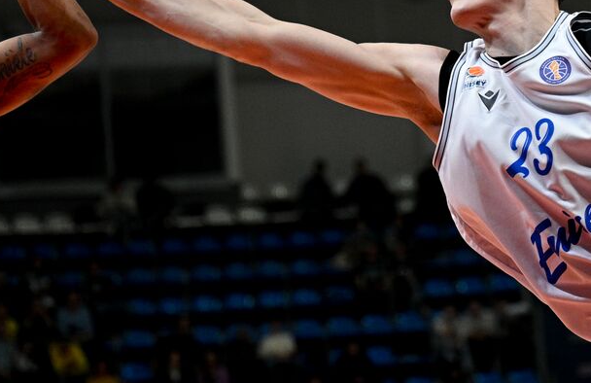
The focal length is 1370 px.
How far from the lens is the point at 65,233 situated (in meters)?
17.6

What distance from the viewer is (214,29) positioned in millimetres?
4291

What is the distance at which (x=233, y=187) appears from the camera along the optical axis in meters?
20.8

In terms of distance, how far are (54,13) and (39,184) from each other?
1639 cm

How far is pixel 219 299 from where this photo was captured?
1670cm

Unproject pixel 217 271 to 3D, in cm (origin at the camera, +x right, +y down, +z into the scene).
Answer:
(-97, 100, 1703)

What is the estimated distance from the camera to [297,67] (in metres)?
4.25

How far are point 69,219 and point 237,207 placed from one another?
2.81 m

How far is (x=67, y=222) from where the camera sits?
60.9ft

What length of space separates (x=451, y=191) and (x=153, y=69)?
17.4 metres

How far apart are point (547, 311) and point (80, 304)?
18.9 feet

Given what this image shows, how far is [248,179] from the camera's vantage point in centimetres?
2123

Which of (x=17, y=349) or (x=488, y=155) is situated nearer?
(x=488, y=155)

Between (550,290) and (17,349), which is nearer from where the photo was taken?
(550,290)

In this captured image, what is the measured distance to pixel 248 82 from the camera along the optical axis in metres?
21.5

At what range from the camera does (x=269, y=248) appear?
17629 mm

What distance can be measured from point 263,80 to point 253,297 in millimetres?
5639

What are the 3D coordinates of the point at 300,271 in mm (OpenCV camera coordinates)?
(69, 1005, 17128)

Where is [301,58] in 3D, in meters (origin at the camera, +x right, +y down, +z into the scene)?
(0.02, -0.41, 4.22)

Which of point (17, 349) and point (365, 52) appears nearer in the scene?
point (365, 52)

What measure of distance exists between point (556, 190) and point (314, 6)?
1772 cm
